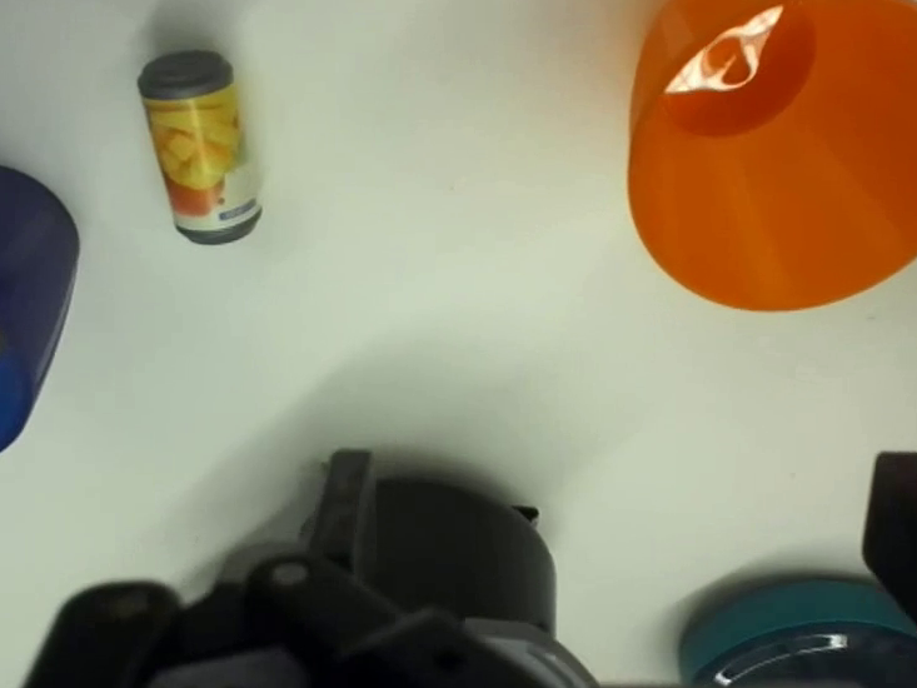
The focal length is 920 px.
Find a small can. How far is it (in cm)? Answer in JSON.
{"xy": [188, 79], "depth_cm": 25.8}
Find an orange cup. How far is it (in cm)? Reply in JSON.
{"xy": [811, 83], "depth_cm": 25.8}
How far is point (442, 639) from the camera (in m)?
0.095
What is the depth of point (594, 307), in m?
0.326
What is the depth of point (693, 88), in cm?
27.5
